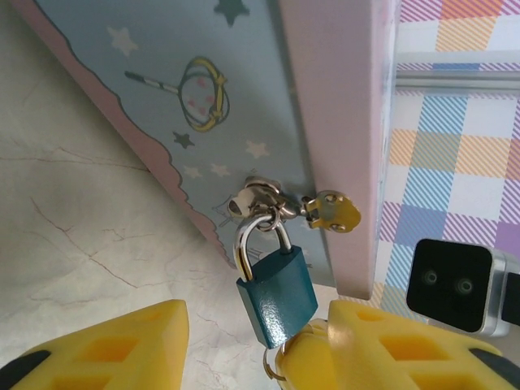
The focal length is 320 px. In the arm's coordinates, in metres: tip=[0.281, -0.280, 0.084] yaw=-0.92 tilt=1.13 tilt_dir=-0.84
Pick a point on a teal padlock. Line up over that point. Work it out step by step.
Teal padlock: pixel (276, 292)
Going straight down, the gripper lands at: (101, 263)
Gap right in the image: about 0.011 m
Gap up in the image: about 0.001 m
Image right, in the arm's axes = (cos(yaw), sin(yaw)) = (cos(-0.92), sin(-0.92)) = (0.606, -0.796)
Image up, in the arm's axes = (-sin(yaw), cos(yaw)) = (0.796, 0.606)
Move = gap right * image right + gap up * image up = 0.011 * (0.606, -0.796) + 0.001 * (0.796, 0.606) = (0.007, -0.008) m
Goal = tip + move = (0.281, -0.280) + (0.007, -0.008) = (0.288, -0.288) m
Distance to move = sqrt(0.007^2 + (-0.008)^2) = 0.011 m
Lined up already (within 0.02 m)? 0.011 < 0.02, so yes
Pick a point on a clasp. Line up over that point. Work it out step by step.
Clasp: pixel (258, 197)
Going straight down, the gripper lands at: (101, 263)
Gap right in the image: about 0.020 m
Gap up in the image: about 0.029 m
Image right, in the arm's axes = (cos(yaw), sin(yaw)) = (cos(-0.92), sin(-0.92)) = (0.606, -0.796)
Image up, in the arm's axes = (-sin(yaw), cos(yaw)) = (0.796, 0.606)
Move = gap right * image right + gap up * image up = 0.020 * (0.606, -0.796) + 0.029 * (0.796, 0.606) = (0.035, 0.002) m
Goal = tip + move = (0.281, -0.280) + (0.035, 0.002) = (0.316, -0.278) m
Distance to move = sqrt(0.035^2 + 0.002^2) = 0.035 m
Lined up already (within 0.02 m)? 0.035 >= 0.02, so no
